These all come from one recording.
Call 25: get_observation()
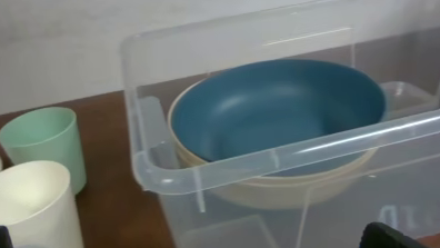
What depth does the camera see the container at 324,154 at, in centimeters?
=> 20.3
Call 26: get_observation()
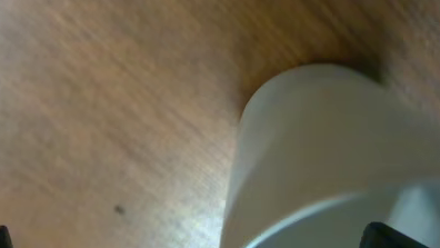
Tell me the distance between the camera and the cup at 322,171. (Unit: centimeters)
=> 7.6
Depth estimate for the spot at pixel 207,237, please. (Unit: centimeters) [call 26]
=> 18.7
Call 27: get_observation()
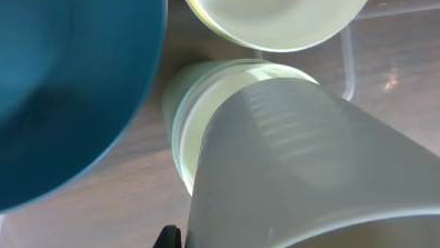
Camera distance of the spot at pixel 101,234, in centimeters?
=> 27.0
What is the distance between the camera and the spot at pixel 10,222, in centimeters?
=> 24.7
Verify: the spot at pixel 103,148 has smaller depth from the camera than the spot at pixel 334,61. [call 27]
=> Yep
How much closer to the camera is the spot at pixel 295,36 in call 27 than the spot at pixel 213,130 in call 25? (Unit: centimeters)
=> 19.8
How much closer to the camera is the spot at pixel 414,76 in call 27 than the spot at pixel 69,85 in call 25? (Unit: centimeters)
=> 28.1
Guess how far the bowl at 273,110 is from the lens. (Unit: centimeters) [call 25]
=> 43.7
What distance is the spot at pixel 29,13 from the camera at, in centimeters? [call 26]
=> 13.1
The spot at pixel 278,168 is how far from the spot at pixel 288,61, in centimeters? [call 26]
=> 6.5
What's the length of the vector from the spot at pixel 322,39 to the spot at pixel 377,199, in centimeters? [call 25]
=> 26.1
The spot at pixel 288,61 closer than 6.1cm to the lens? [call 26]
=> Nope
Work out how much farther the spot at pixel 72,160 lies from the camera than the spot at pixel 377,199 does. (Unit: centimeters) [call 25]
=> 11.0
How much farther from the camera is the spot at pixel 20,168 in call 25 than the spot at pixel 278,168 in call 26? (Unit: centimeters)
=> 21.1
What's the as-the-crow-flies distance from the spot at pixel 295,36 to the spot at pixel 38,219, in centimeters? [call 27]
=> 21.7
